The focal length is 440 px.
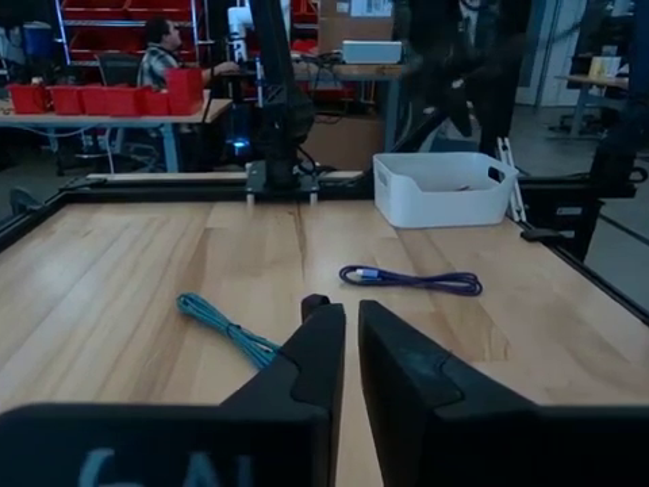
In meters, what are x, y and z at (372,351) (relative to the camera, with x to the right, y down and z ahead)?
(0.010, 0.022, 0.091)

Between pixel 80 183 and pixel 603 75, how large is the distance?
556.0 centimetres

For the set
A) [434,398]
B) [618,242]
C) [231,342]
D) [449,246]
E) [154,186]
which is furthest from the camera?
[618,242]

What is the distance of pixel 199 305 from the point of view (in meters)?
0.428

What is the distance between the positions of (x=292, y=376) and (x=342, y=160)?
2.252m

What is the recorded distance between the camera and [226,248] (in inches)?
22.87

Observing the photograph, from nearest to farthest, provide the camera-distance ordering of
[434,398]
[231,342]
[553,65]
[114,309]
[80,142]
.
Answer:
1. [434,398]
2. [231,342]
3. [114,309]
4. [80,142]
5. [553,65]

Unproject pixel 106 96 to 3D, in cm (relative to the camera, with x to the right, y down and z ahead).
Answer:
(-102.5, -68.7, 202.9)

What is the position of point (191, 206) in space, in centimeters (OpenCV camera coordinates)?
(-22.5, -6.2, 73.4)

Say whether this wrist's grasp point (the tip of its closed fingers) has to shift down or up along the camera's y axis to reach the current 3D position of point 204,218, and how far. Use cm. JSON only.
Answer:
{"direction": "up", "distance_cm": 5.9}

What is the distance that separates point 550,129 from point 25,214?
562.6 centimetres

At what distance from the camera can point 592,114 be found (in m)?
4.994

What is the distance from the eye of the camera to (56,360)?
14.38 inches

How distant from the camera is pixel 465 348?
39.2cm

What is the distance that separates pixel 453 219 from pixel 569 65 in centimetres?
541.9

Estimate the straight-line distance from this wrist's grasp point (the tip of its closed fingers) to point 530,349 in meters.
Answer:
0.341

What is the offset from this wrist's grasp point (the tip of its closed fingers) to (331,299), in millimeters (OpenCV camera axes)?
(-1, 39, 355)

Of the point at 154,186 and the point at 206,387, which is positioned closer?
the point at 206,387

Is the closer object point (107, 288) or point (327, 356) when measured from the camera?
point (327, 356)

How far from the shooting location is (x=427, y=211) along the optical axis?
640mm

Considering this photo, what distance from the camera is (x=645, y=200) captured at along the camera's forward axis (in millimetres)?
3453

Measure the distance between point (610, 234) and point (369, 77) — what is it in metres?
1.930

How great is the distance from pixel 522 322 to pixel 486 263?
0.443 feet

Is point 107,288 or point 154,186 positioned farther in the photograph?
point 154,186

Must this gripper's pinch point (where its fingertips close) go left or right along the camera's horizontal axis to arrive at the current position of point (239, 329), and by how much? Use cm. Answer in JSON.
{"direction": "left", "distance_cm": 8.4}

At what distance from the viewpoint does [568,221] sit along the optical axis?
0.801 metres

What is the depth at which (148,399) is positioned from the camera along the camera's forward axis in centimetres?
32.6
